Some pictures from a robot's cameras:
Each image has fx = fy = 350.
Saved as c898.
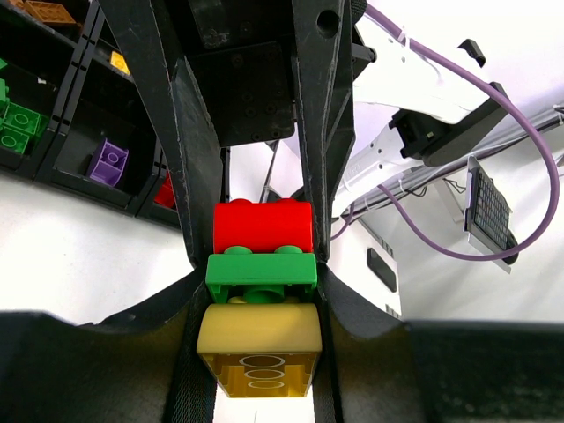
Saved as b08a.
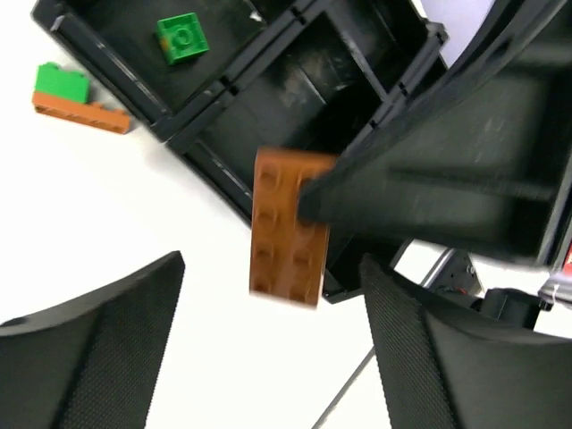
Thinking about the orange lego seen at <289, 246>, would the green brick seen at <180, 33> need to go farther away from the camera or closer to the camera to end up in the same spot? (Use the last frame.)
Closer
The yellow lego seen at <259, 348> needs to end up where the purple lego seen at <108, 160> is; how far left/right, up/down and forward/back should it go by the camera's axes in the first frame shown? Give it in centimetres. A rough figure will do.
22 cm to the left / 10 cm up / 36 cm forward
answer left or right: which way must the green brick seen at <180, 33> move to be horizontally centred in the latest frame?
Right
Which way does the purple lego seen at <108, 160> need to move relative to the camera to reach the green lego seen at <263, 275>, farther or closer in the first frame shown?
Closer
